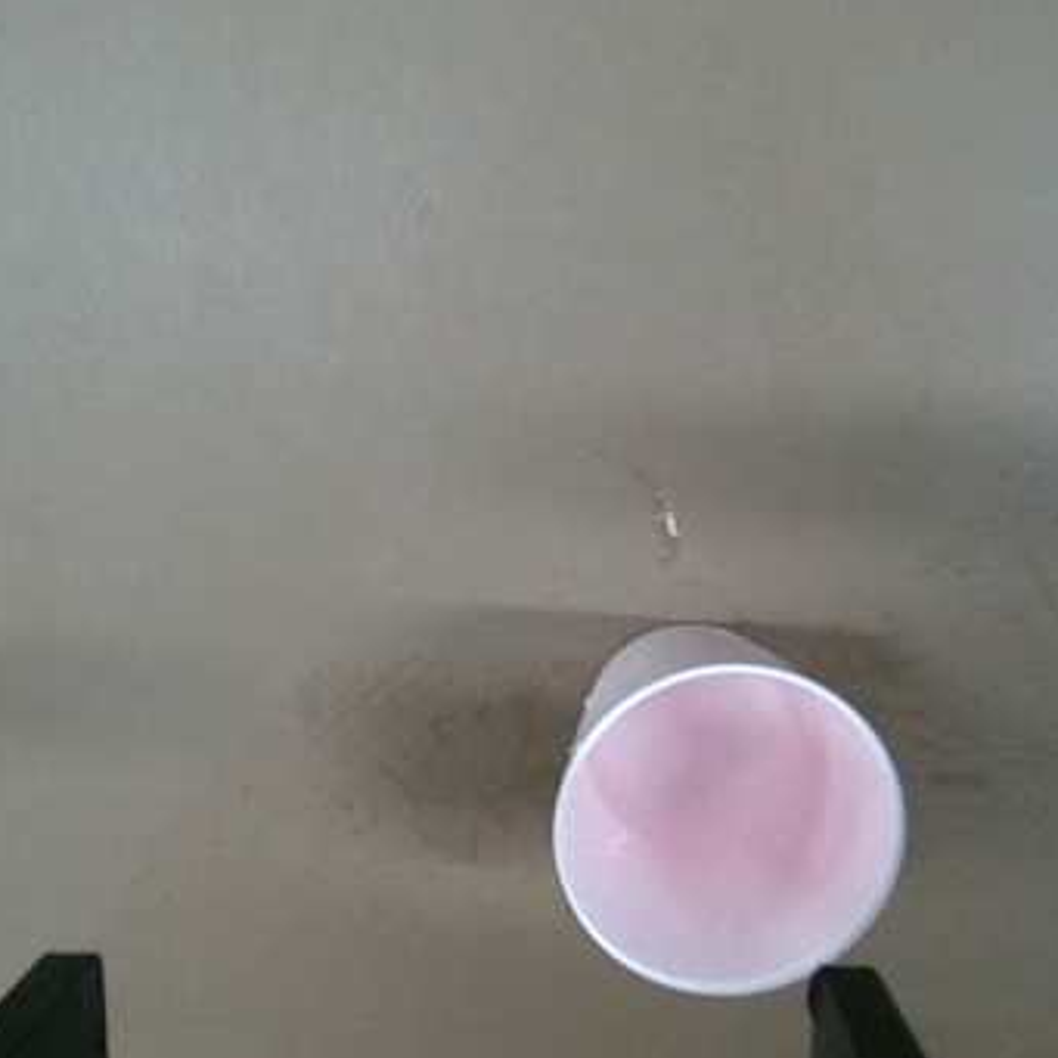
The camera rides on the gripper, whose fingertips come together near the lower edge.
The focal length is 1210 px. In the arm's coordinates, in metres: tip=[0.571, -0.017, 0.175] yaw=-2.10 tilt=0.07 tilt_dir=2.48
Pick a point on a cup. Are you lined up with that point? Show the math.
Cup: pixel (730, 811)
Spot straight below the gripper: (507, 692)
Gap right in the image ≈ 0.061 m
Gap up in the image ≈ -0.031 m
Image right, in the arm's axes = (cos(yaw), sin(yaw)) = (cos(-2.10), sin(-2.10)) = (-0.505, -0.863)
Image up, in the arm's axes = (-sin(yaw), cos(yaw)) = (0.863, -0.505)
Move = gap right × image right + gap up × image up = 0.061 × (-0.505, -0.863) + (-0.031) × (0.863, -0.505) = (-0.058, -0.037) m
Target = tip + move = (0.571, -0.017) + (-0.058, -0.037) = (0.513, -0.054) m
Length of the move = √((-0.058)² + (-0.037)²) = 0.069 m
Lined up (within 0.02 m)? 0.069 ≥ 0.02, so no
